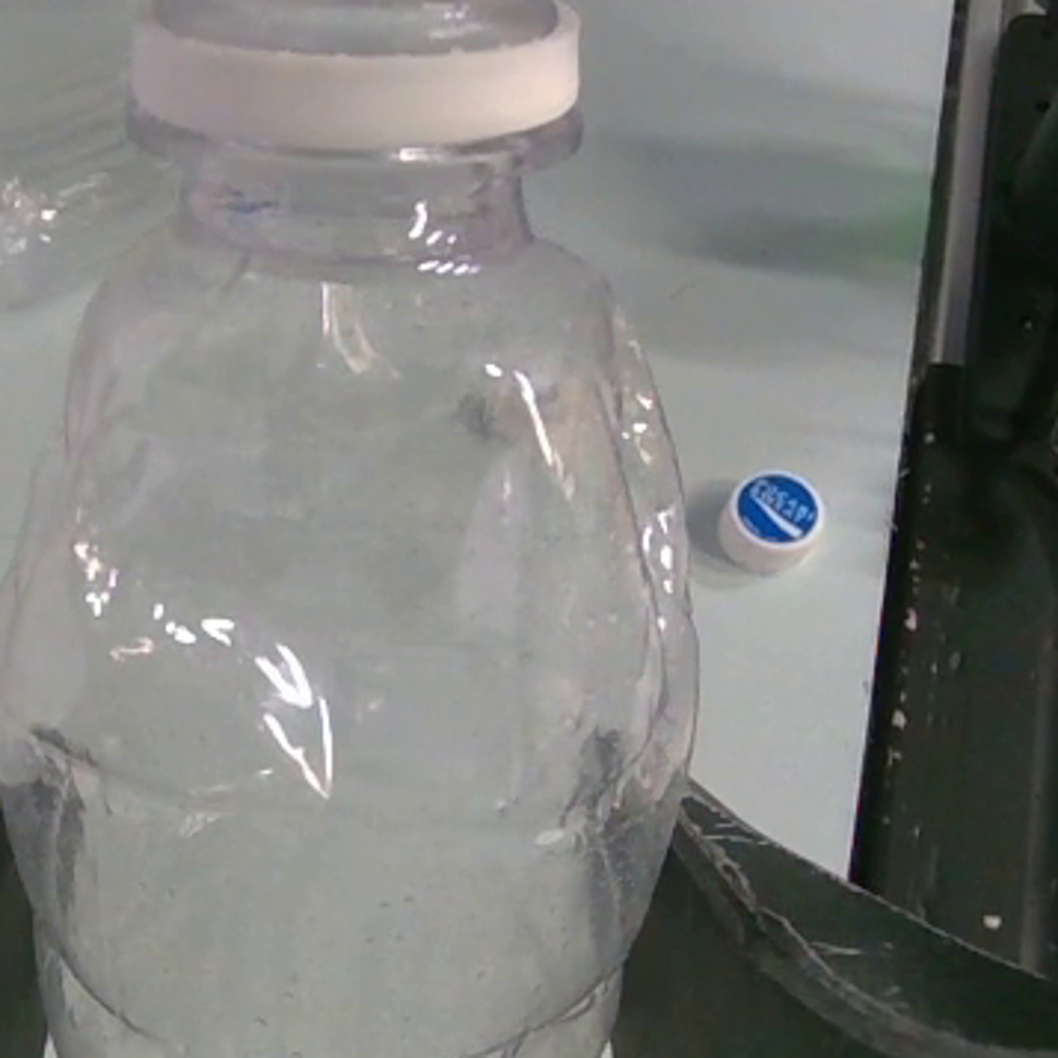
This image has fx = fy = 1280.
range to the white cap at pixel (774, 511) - 39 cm
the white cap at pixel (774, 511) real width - 3 cm
